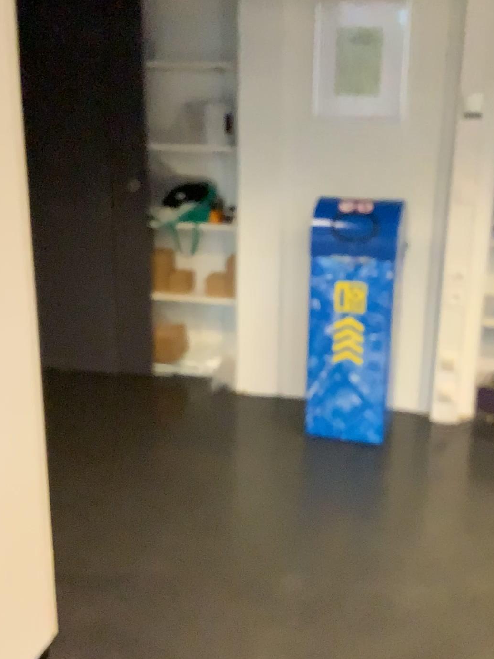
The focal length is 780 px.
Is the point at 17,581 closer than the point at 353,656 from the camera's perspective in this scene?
Yes

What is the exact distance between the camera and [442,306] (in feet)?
11.9

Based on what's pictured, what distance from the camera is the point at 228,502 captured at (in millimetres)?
2965

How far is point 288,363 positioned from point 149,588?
5.84 ft

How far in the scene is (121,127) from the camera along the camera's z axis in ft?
13.1

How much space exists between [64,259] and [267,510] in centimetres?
202

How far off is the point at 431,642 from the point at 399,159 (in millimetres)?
2191

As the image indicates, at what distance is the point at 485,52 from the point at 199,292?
74.5 inches

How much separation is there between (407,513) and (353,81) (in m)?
1.95

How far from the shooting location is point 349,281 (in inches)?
130

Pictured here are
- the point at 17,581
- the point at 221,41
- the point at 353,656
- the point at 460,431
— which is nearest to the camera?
the point at 17,581

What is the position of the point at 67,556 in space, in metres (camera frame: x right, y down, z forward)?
(-0.59, 0.75, 2.58)

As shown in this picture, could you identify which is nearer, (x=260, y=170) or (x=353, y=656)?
(x=353, y=656)

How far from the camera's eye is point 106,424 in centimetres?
370

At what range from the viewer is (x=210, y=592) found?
2.41 m

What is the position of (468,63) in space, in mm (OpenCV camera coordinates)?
(968, -1167, 3390)

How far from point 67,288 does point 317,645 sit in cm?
268

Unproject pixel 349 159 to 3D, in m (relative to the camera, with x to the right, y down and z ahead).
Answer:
(0.49, -0.80, 3.66)

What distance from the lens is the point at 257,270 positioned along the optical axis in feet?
12.9

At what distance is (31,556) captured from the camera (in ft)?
6.44

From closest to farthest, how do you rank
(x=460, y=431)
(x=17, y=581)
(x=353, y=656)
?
(x=17, y=581) < (x=353, y=656) < (x=460, y=431)

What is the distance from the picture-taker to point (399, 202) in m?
3.46
